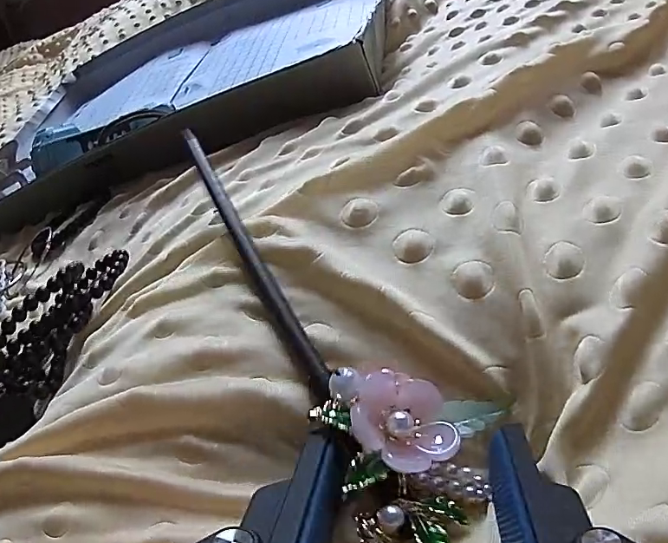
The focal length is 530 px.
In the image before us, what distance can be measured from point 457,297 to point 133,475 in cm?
9.1

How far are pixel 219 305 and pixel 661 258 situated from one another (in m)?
0.12

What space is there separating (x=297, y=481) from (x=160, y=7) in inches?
26.85

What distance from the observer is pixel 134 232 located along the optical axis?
0.773ft

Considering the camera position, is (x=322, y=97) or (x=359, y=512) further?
(x=322, y=97)

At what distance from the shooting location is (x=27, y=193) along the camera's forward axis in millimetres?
304

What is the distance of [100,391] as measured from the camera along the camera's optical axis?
0.452 ft

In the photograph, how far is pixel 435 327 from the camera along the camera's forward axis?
0.12 metres

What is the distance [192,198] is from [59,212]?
138mm

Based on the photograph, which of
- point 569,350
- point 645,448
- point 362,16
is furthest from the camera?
point 362,16

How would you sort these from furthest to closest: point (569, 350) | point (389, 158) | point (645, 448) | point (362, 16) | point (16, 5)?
point (16, 5), point (362, 16), point (389, 158), point (569, 350), point (645, 448)

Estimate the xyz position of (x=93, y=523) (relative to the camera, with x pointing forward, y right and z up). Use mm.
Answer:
(110, -61, -59)

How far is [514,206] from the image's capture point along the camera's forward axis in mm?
147

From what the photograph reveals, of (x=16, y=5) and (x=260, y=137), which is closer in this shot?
(x=260, y=137)

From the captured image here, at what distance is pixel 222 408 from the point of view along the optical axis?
0.12 m

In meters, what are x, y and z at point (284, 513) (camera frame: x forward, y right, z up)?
(0.086, -0.010, -0.042)

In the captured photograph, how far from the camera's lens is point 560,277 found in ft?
0.40

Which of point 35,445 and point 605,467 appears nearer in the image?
point 605,467

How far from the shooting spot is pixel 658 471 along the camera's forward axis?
7.9 centimetres

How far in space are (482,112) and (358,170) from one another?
5.1 centimetres

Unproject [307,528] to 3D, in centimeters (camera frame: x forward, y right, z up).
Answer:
(8.3, -0.6, -4.3)

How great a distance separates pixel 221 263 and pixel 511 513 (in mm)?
117

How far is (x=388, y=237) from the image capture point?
154 mm
